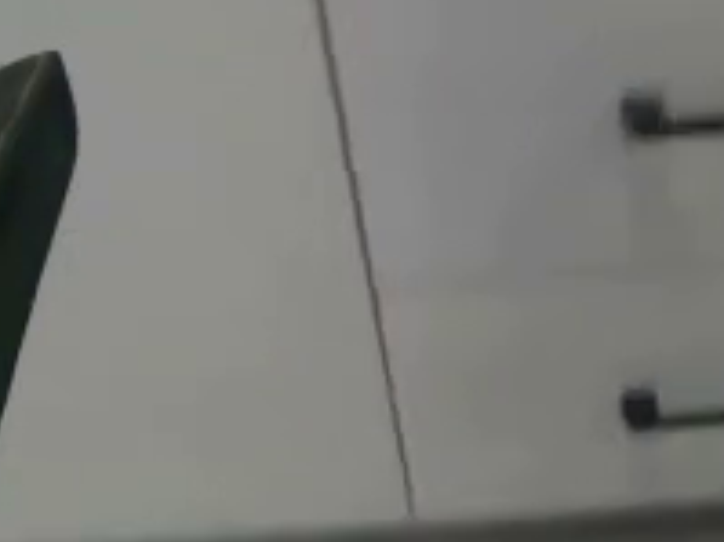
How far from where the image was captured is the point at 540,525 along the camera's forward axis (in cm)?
91.0

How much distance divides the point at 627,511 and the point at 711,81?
0.43 m

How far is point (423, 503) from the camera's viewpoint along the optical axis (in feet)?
2.65

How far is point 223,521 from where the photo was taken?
2.672ft

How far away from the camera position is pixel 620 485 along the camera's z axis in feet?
2.64

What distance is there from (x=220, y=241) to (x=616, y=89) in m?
0.22

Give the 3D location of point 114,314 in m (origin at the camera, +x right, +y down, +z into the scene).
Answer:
(-0.138, 0.024, 0.677)

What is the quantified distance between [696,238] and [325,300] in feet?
0.68

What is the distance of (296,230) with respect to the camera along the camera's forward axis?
63.6 cm

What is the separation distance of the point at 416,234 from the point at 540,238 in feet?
0.22

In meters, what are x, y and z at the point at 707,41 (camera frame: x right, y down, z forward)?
(0.165, -0.110, 0.557)

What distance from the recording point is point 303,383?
72.1 cm

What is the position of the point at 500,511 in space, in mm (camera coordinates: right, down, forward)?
(93, 161, 820)

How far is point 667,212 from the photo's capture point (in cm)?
63.4

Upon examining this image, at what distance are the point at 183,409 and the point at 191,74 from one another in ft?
0.80

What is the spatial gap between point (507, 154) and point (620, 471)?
11.17 inches

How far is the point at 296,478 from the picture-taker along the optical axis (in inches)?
30.94

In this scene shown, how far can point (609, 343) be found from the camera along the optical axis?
704mm
